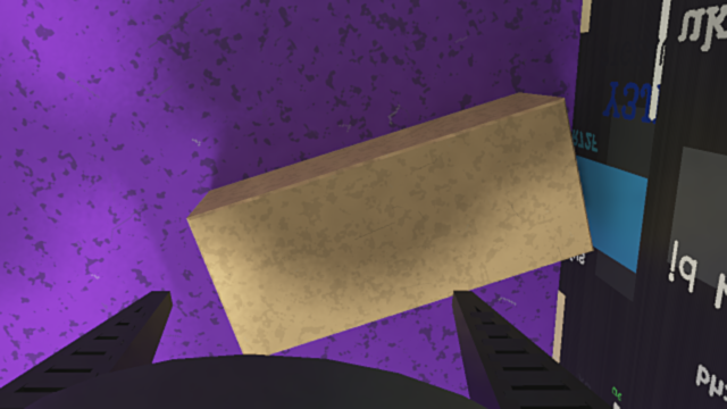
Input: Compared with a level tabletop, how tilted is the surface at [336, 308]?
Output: roughly 0°
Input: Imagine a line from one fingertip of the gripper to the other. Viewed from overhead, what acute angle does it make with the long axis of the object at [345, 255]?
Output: roughly 17°
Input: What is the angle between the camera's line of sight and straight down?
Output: roughly 16°
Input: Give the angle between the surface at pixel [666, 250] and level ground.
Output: roughly 90°
